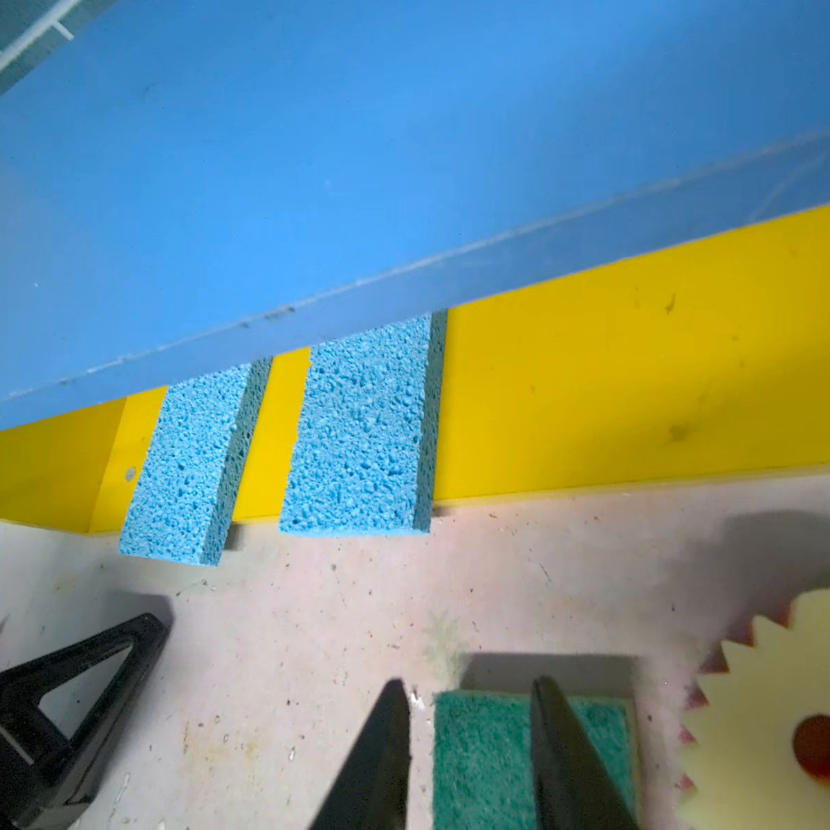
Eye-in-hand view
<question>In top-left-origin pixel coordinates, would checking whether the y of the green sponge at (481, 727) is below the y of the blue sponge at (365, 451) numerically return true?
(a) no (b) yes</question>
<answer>a</answer>
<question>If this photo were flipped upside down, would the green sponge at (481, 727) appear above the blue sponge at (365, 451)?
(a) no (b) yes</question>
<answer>b</answer>
